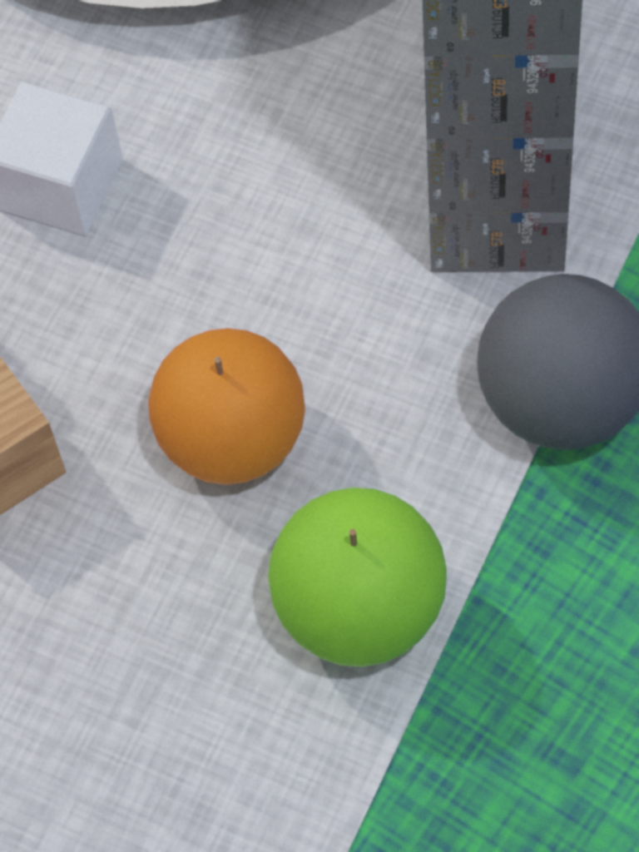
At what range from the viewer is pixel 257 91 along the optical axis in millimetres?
1032

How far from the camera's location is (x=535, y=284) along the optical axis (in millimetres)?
917

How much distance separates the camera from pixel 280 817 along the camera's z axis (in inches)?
35.07

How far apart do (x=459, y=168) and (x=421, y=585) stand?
0.524ft

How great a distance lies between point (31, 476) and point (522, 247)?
0.212m

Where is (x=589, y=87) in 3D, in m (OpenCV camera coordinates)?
(0.113, -0.141, 1.024)

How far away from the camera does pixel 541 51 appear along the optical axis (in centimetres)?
84.9

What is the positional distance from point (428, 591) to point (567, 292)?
0.125m

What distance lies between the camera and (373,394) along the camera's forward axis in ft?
3.167

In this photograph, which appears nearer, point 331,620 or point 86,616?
point 331,620

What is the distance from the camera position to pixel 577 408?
2.958 ft

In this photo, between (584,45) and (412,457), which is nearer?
(412,457)

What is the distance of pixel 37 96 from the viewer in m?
0.990

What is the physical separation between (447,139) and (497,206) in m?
0.051

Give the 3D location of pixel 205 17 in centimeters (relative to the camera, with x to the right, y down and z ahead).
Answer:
(-4.9, -17.5, 105.1)

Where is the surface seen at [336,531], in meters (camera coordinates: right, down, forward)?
(0.006, 0.038, 0.875)

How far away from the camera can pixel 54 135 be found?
981 millimetres

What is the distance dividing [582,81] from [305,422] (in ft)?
0.635

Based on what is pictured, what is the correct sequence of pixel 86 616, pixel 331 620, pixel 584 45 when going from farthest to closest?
pixel 584 45, pixel 86 616, pixel 331 620

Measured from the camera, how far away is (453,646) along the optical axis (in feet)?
3.011

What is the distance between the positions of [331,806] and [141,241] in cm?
25.3

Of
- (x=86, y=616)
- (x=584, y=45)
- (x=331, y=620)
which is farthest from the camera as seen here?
(x=584, y=45)
